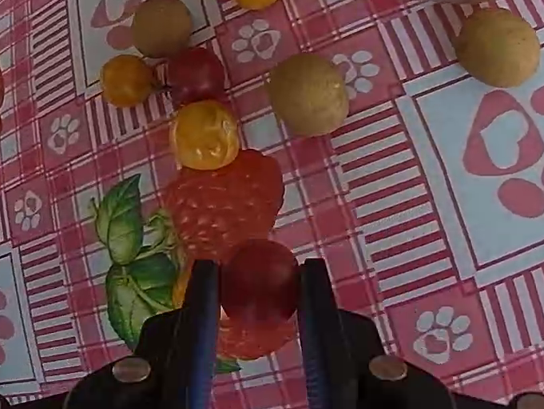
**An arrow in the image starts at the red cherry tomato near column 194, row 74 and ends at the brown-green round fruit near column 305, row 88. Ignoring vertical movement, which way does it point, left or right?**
Right.

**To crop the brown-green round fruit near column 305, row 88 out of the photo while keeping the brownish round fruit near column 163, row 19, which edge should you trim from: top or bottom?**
Bottom.

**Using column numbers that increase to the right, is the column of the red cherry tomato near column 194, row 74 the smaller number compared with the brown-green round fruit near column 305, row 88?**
Yes.

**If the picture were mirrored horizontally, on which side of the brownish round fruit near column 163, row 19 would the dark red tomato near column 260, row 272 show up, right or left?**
Left.

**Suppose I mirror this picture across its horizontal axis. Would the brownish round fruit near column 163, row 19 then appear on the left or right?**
Left.

